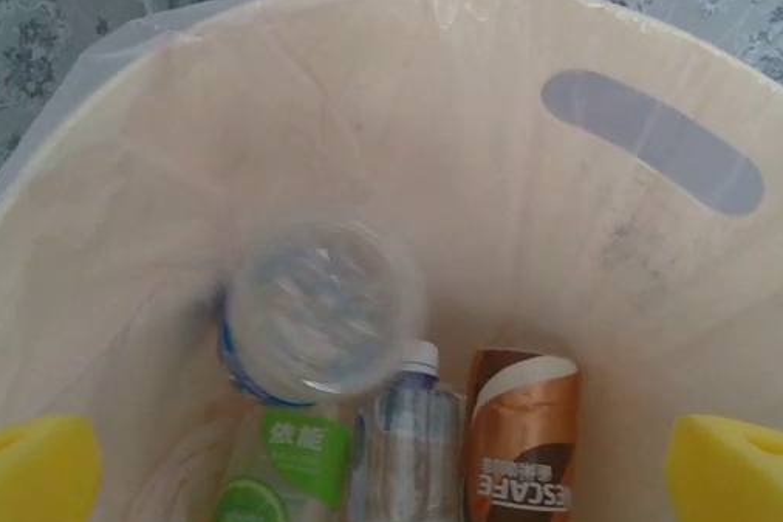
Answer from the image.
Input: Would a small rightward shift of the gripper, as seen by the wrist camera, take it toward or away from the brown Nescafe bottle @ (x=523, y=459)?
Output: toward
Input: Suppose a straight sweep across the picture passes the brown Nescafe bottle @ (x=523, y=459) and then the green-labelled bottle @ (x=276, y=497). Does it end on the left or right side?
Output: left
